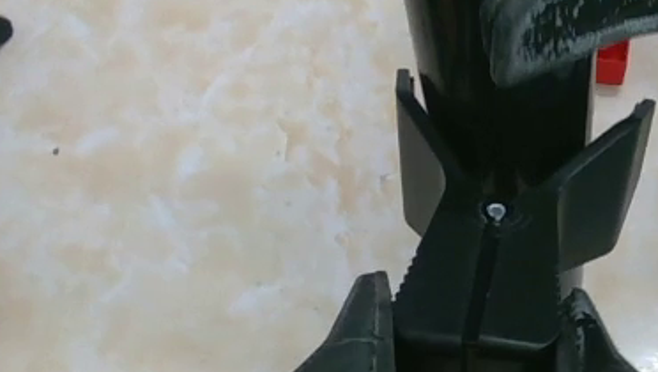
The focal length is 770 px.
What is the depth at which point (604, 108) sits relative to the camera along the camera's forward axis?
0.397 meters

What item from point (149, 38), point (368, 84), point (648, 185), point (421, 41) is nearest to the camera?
point (421, 41)

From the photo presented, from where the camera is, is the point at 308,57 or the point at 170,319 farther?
the point at 308,57

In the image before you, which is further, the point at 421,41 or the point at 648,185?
the point at 648,185

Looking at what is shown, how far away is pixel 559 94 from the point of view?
0.434ft

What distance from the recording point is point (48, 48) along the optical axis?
49.2 centimetres

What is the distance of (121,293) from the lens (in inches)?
15.76

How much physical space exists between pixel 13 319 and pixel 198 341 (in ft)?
0.309

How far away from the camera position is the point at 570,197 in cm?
13.6

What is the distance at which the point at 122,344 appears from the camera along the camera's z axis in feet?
1.267

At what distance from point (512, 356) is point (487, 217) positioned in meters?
0.030

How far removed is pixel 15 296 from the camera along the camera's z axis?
41.2cm

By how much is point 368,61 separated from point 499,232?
32.5 cm

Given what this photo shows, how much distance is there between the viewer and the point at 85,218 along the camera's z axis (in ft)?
1.399

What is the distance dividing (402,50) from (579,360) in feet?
1.177

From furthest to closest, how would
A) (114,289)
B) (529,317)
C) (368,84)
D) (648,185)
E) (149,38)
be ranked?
(149,38), (368,84), (114,289), (648,185), (529,317)

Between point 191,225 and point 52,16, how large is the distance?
182 mm

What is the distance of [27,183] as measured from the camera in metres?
0.445

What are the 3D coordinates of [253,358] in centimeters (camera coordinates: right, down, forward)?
(-3.3, 8.1, 36.9)

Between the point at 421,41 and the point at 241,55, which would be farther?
the point at 241,55

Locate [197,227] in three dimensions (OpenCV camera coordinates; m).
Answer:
(-0.065, 0.021, 0.411)

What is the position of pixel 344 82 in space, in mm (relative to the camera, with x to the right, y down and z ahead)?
(10, -58, 440)

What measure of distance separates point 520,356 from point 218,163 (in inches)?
13.07
